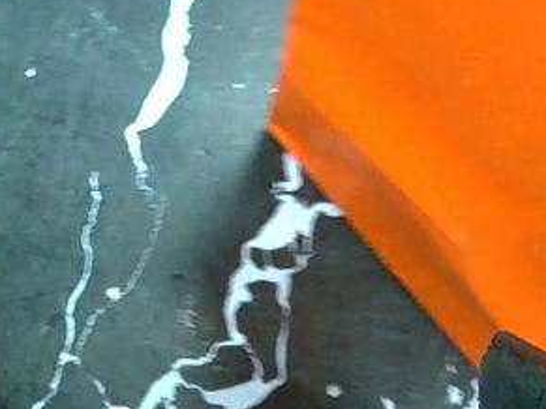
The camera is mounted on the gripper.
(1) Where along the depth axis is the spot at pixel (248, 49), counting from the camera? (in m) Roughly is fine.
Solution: approximately 0.23m
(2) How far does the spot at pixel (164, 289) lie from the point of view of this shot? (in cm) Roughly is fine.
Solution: approximately 21cm
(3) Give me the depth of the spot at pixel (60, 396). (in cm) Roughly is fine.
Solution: approximately 20cm
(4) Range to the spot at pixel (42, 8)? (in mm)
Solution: approximately 223mm
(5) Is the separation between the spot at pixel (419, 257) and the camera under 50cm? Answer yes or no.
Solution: yes
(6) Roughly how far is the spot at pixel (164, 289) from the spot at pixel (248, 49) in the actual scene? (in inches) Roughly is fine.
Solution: approximately 3in
